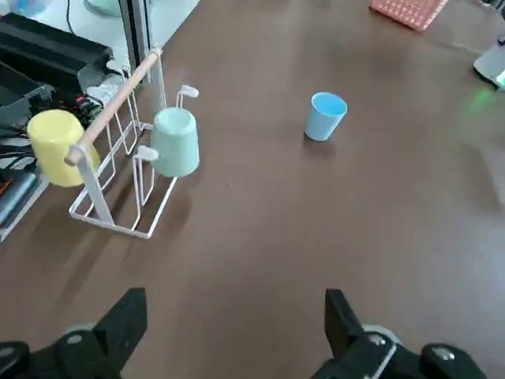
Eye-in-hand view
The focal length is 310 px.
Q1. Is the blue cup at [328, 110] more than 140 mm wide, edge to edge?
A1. no

